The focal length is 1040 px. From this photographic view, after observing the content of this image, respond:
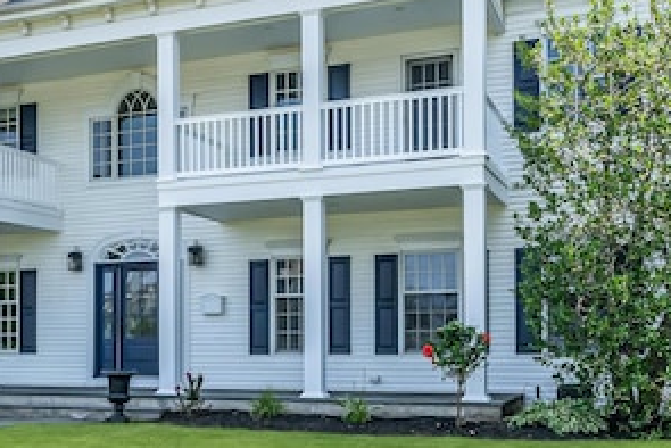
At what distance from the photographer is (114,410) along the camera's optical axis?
47.5 feet

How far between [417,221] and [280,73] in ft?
11.2

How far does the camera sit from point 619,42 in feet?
43.8

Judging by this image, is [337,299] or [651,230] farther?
[337,299]

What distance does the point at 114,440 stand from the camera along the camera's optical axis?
39.7 feet

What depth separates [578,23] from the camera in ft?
45.9

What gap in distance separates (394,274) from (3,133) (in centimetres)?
822

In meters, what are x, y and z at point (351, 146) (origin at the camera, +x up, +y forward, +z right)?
(1.12, 15.12, 0.22)

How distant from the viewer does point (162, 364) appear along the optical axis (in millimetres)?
15786

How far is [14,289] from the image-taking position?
1924 centimetres

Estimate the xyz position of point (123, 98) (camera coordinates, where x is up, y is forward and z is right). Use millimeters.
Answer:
(2275, 18627, -3847)

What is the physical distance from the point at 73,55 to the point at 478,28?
280 inches

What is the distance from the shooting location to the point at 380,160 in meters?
14.7

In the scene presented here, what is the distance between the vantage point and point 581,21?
596 inches

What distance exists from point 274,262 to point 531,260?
5220 millimetres

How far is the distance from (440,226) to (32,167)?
24.2 feet

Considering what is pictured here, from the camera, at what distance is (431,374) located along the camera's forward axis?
53.8 feet

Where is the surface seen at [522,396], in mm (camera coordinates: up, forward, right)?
(-2502, 15469, 2685)

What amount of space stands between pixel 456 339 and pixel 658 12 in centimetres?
484

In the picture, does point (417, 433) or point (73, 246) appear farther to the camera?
point (73, 246)

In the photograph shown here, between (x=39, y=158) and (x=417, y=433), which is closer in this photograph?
(x=417, y=433)
